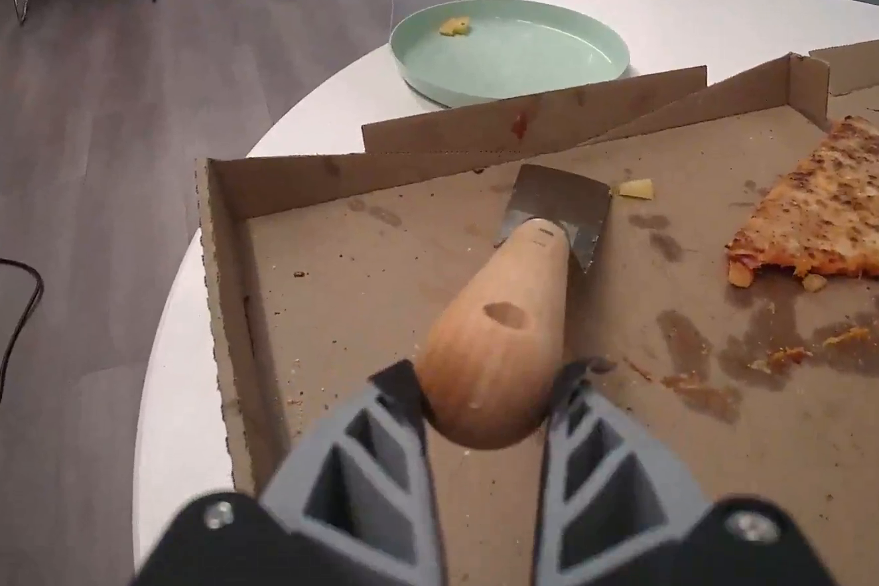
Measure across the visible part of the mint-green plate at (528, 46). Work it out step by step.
Real span ≈ 17.9 cm
Edges: (397, 64), (609, 27)
Span in pixels = √((609 - 397)² + (64 - 27)²) = 215 px
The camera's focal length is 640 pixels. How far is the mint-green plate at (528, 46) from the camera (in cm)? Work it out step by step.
Depth = focal length × real span / span in pixels = 640 × 17.9 / 215 = 53.3 cm
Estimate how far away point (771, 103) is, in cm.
47.3
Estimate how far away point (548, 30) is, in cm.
55.8
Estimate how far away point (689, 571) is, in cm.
6.6
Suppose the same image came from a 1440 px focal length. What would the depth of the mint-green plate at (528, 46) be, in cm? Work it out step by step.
Depth = focal length × real span / span in pixels = 1440 × 17.9 / 215 = 119.9 cm
